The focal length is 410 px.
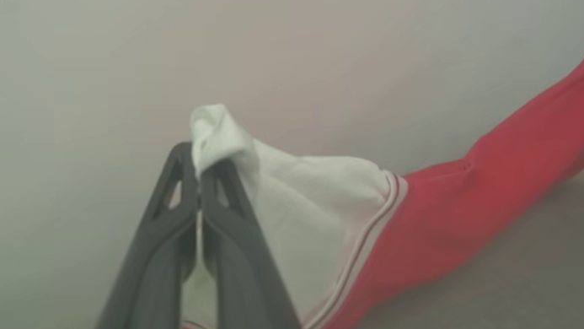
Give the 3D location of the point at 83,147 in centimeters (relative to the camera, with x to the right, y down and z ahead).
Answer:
(-19.1, -1.5, 35.2)

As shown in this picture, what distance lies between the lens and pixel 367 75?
462mm

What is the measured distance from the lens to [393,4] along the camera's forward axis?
1.427 feet

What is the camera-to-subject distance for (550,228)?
35.2cm

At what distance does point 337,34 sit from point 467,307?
0.877 feet

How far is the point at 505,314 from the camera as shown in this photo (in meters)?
0.275

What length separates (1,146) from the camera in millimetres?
318

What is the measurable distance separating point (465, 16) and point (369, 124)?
0.161m

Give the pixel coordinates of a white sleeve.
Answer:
[318, 206]

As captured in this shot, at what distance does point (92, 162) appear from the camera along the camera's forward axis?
1.194 ft

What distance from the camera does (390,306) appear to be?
276 mm

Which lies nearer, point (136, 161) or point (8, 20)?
point (8, 20)

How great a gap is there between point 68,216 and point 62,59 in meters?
0.158

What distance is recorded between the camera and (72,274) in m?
0.391

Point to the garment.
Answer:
(485,198)

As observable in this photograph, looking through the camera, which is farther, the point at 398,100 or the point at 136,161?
the point at 398,100

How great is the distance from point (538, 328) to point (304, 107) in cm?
26.7

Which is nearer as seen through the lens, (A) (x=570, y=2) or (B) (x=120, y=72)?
(B) (x=120, y=72)

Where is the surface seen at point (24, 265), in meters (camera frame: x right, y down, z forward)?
(-0.263, 0.102, 0.378)
